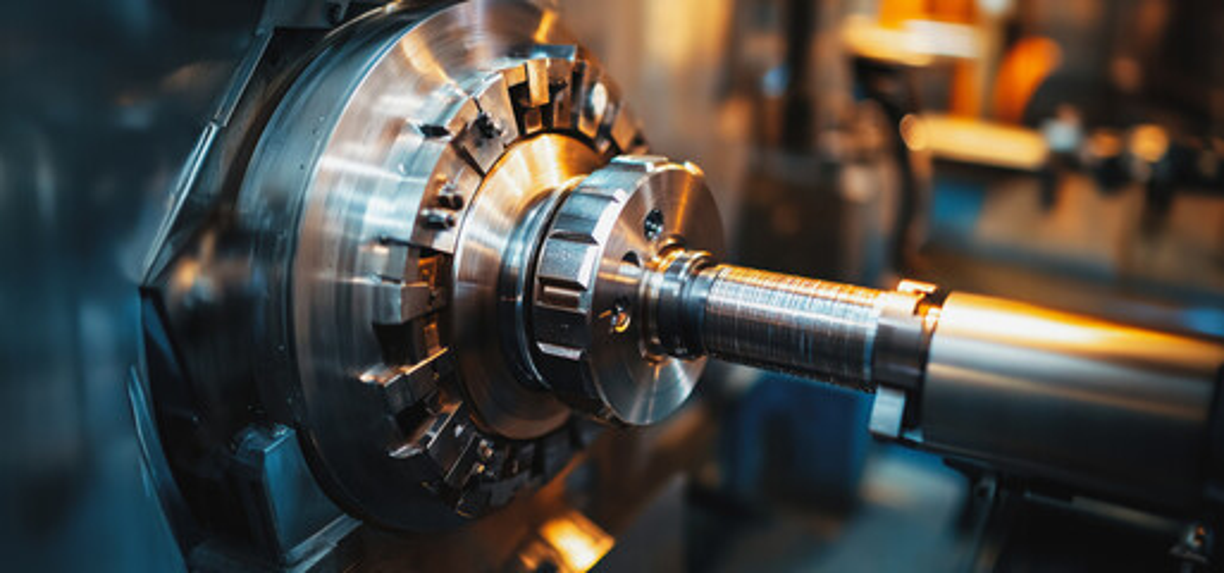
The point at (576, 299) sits 61.4 centimetres from the camera.
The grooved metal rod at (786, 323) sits 62.7 centimetres from the camera.
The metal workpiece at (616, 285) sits 62.6 centimetres from the camera.
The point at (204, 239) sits 59.7 centimetres from the camera.
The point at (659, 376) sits 67.9 centimetres from the camera.
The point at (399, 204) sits 59.6 centimetres from the camera.
